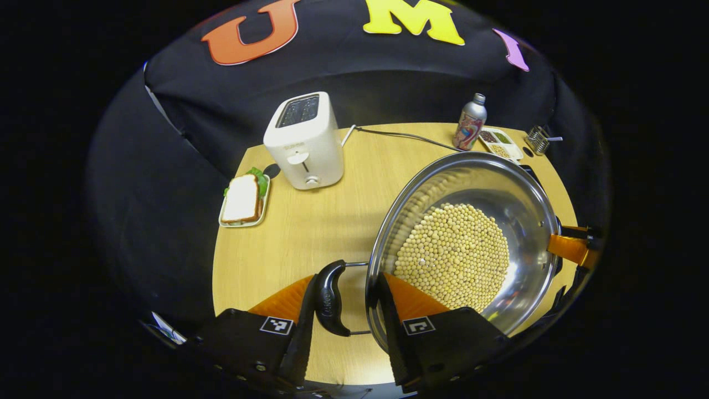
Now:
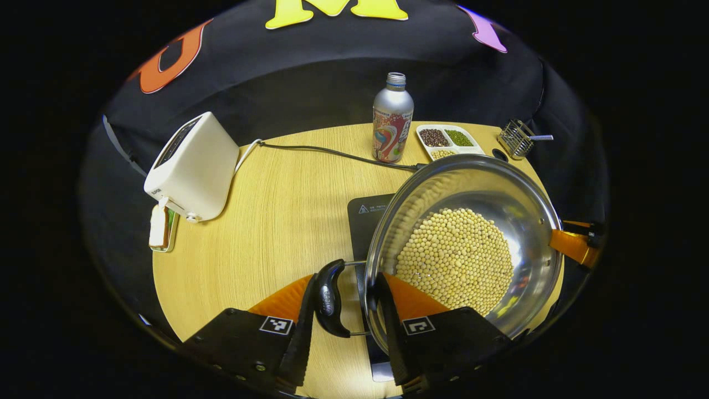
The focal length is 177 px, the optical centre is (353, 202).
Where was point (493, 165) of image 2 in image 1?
moved
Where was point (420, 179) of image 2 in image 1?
moved
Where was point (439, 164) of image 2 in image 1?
moved
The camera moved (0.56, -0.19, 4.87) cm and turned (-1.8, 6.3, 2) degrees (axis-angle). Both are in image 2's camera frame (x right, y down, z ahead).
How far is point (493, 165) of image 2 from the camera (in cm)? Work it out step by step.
Match in image 1: it moved, so can't triangulate
Estimated depth ≈ 14.9 cm
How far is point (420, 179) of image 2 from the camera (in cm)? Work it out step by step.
Match in image 1: it moved, so can't triangulate
Estimated depth ≈ 15.1 cm
